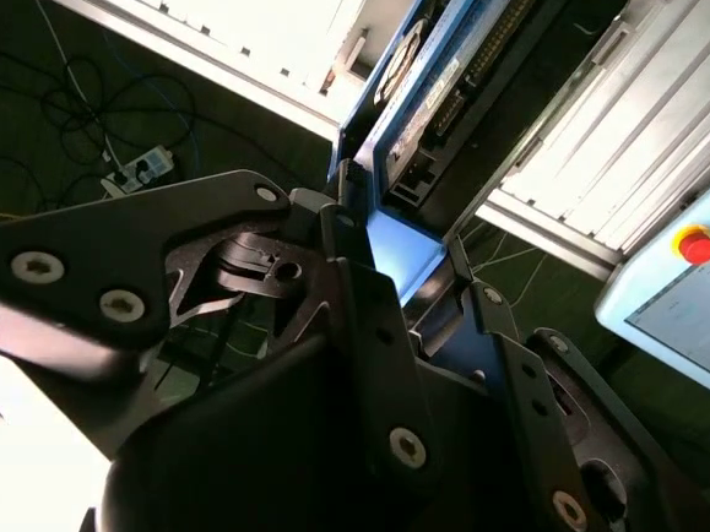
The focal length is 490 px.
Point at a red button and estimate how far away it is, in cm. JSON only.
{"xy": [698, 248], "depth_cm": 45.4}
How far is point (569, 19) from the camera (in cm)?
11.3
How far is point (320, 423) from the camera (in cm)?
7.2
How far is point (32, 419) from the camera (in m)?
0.07
